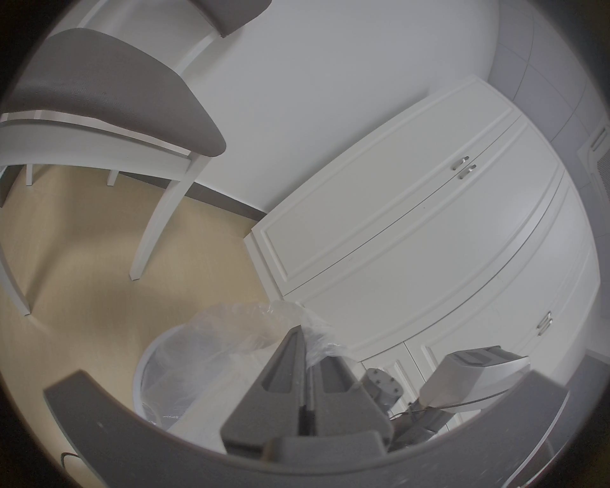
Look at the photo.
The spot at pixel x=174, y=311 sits three hundred seventy-seven millimetres from the camera.
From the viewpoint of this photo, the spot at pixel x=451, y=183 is four hundred eighty-six millimetres away.
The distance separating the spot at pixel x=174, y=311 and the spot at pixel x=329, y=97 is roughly one thousand thirty-five millimetres.
